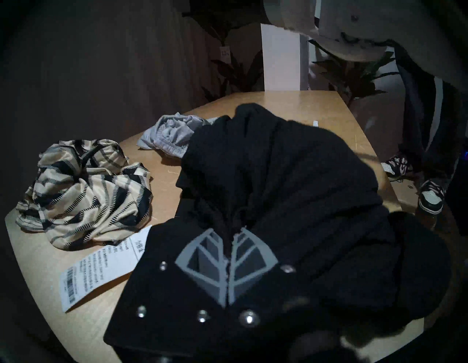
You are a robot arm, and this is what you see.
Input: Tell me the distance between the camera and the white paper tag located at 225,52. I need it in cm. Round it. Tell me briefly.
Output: Estimated at 127 cm.
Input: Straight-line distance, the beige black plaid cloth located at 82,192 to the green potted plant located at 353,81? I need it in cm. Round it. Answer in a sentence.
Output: I get 129 cm.
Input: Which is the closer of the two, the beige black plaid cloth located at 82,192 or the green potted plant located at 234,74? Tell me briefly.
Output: Going with the beige black plaid cloth.
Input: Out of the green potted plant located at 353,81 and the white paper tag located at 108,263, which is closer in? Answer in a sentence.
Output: I'd say the white paper tag.
